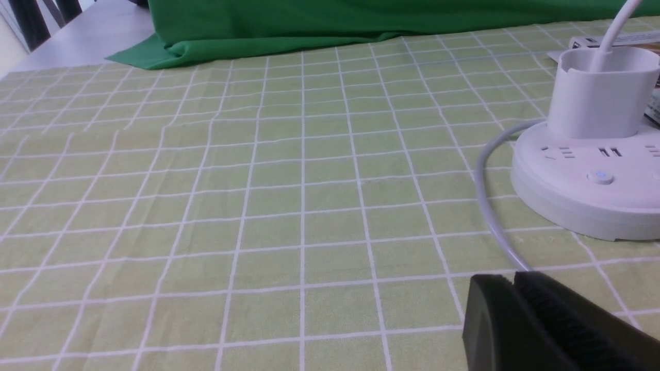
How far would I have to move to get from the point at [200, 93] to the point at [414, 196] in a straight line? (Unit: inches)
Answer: 13.3
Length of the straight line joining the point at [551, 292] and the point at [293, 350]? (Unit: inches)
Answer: 7.7
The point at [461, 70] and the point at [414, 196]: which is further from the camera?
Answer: point at [461, 70]
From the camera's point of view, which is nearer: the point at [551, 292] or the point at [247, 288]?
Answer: point at [551, 292]
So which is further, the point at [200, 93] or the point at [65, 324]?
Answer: point at [200, 93]
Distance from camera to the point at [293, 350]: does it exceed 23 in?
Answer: No.
